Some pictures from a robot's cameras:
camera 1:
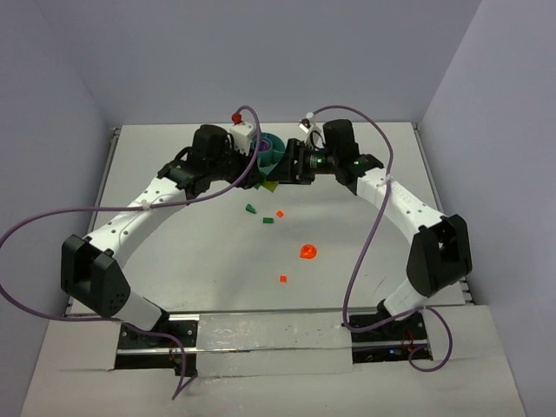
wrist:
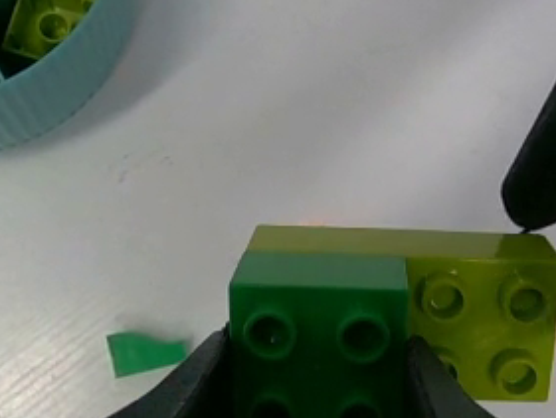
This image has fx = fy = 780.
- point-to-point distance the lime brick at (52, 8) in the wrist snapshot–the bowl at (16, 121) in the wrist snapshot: 5.7 centimetres
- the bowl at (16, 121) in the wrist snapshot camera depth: 30.4 centimetres
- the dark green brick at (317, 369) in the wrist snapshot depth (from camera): 13.5 centimetres
